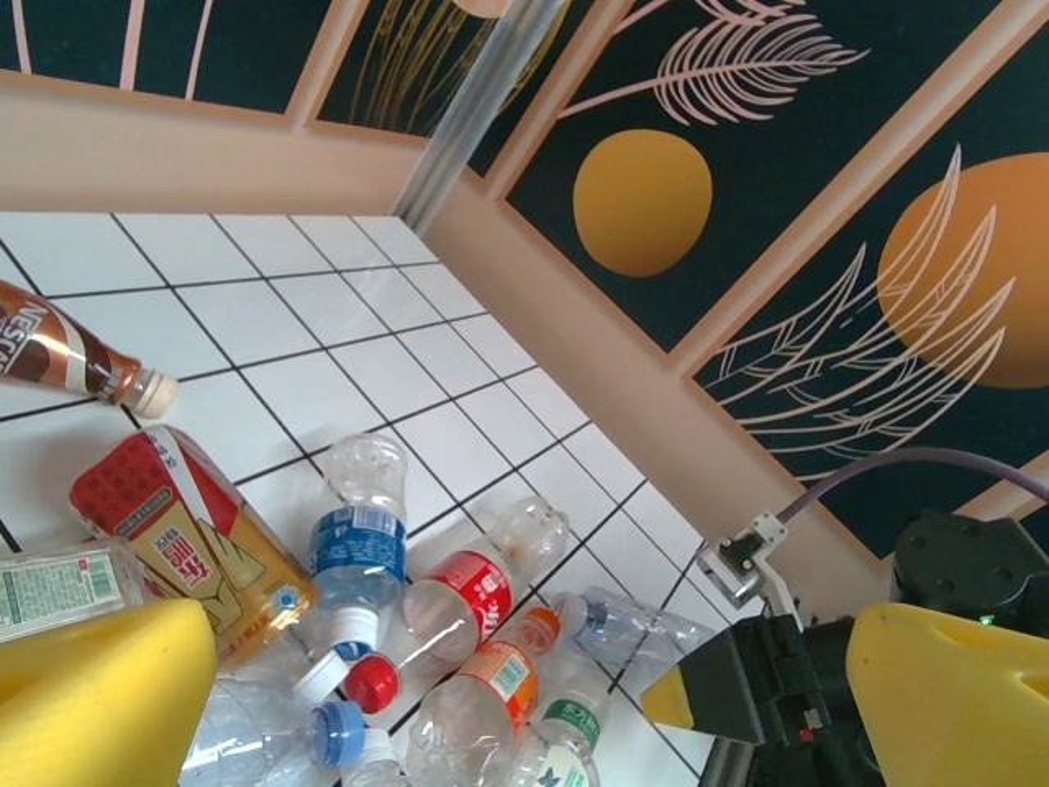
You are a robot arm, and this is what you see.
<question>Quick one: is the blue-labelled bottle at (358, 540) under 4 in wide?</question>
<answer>Yes</answer>
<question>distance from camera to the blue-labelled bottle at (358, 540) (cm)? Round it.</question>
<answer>41 cm</answer>
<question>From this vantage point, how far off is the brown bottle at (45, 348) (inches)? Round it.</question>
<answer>16 in</answer>
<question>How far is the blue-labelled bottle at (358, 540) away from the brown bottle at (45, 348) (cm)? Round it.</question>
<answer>23 cm</answer>
